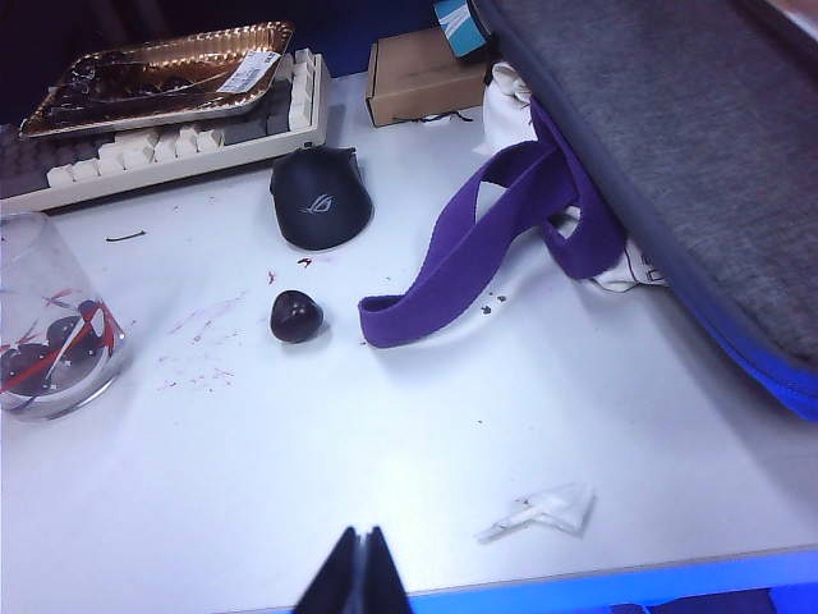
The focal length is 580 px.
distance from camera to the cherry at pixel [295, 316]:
31.2 cm.
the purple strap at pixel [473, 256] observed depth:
29.5 cm.
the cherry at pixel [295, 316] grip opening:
2.9 cm.
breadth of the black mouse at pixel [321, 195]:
6.5 cm.
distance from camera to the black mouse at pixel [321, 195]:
39.7 cm.
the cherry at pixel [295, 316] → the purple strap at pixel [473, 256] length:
10.0 cm.
